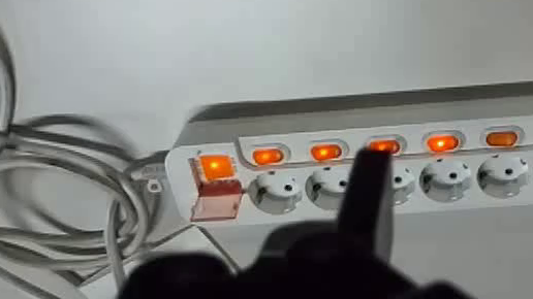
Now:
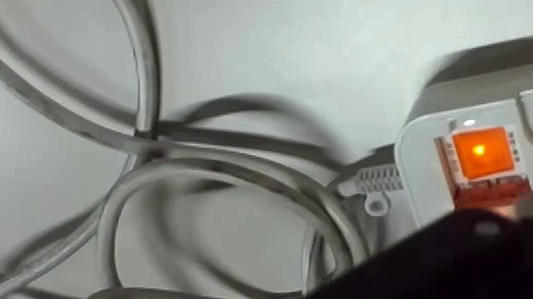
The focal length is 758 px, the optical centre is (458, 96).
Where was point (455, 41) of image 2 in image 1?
[207, 99]
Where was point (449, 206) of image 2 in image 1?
[196, 194]
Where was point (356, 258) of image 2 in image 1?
[140, 215]
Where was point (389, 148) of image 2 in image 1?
[164, 155]
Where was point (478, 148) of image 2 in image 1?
[214, 164]
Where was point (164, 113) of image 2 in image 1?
[16, 120]
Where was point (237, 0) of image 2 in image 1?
[71, 62]
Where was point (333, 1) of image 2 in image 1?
[133, 70]
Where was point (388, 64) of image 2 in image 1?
[166, 107]
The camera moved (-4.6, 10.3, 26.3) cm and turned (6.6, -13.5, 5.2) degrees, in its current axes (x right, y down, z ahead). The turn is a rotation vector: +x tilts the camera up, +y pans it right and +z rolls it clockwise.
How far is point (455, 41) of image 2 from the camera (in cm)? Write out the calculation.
Same point in image 1: (207, 99)
Lens distortion: small
Without the rotation = (207, 99) rotated by (-6.6, 13.5, -5.2) degrees = (398, 199)
Parallax in y = 199 - 41 = 158 px
Pixels from centre = 199 - 96 = 103 px
Depth = (focal length * move down - pixels from centre * move ahead) / parallax = (758 * 10.3 - 103 * 26.3) / 158 = (7807.4 - 2708.9) / 158 = 5098.5 / 158 = 32.3 cm
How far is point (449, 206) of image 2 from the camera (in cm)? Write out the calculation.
Same point in image 1: (196, 194)
Lens distortion: small
Without the rotation = (196, 194) rotated by (-6.6, 13.5, -5.2) degrees = (394, 293)
Parallax in y = 293 - 206 = 87 px
Pixels from centre = 293 - 96 = 197 px
Depth = (focal length * move down - pixels from centre * move ahead) / parallax = (758 * 10.3 - 197 * 26.3) / 87 = (7807.4 - 5181.1) / 87 = 2626.3 / 87 = 30.2 cm
